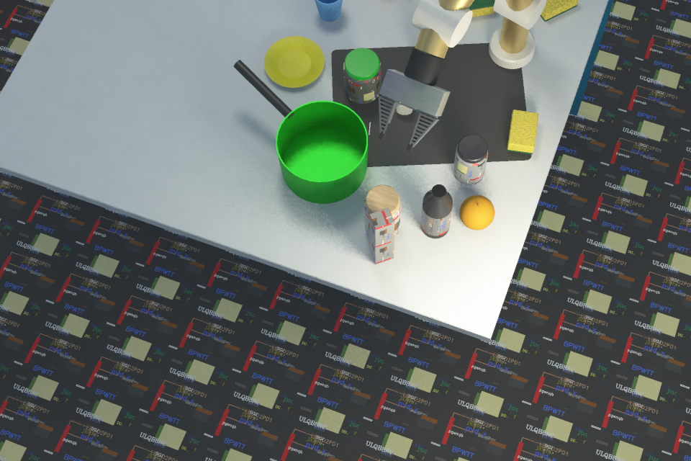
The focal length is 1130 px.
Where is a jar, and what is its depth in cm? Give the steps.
Position in the image: (362, 75)
Edges: (362, 48), (362, 103)
Apparent size = 103 - 48 = 55 px
Physical size ≈ 12.8 cm
Distance from the camera = focal length · physical size / apparent size = 1130 · 12.8 / 55 = 263.0 cm
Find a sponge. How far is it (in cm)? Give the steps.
Position in the image: (522, 132)
Edges: (520, 152), (525, 112)
Apparent size = √((525 - 520)² + (152 - 112)²) = 40 px
Physical size ≈ 9.5 cm
Distance from the camera = focal length · physical size / apparent size = 1130 · 9.5 / 40 = 268.4 cm
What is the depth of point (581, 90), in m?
3.267
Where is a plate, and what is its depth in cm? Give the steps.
Position in the image: (294, 61)
Edges: (264, 61), (324, 61)
Apparent size = 324 - 264 = 60 px
Physical size ≈ 14.0 cm
Distance from the camera = focal length · physical size / apparent size = 1130 · 14.0 / 60 = 263.7 cm
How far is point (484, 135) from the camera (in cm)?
258.0
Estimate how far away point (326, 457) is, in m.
3.002
